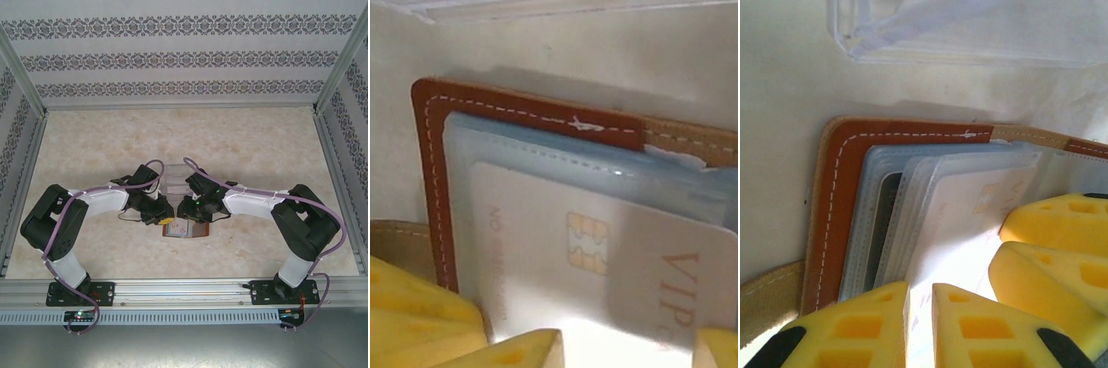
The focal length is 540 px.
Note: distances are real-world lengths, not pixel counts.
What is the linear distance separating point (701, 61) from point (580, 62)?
2.4cm

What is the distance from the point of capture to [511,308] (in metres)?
0.119

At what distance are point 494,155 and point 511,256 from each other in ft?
0.069

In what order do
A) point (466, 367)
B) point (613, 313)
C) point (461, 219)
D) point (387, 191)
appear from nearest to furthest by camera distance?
point (466, 367), point (613, 313), point (461, 219), point (387, 191)

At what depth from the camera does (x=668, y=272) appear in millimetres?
90

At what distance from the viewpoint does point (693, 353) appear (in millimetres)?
95

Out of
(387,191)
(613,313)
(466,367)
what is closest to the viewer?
(466,367)

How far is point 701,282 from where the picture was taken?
0.087 metres

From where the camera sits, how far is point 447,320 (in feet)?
0.377

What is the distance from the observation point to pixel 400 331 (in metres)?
0.103

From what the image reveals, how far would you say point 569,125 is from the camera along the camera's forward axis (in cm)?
10.1

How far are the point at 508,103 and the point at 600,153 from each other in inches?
0.96

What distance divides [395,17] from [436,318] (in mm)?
67

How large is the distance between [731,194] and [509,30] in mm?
55

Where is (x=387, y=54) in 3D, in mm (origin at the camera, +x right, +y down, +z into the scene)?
(-39, -31, 133)

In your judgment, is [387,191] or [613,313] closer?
[613,313]

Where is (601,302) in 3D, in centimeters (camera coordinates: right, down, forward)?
(0.9, 2.2, 10.2)

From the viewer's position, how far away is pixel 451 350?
0.351 feet

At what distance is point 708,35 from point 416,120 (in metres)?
0.073

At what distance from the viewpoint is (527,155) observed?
104 millimetres

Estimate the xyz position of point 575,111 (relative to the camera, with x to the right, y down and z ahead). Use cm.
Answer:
(0.4, -1.3, 10.1)

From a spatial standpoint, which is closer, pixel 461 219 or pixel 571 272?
pixel 571 272
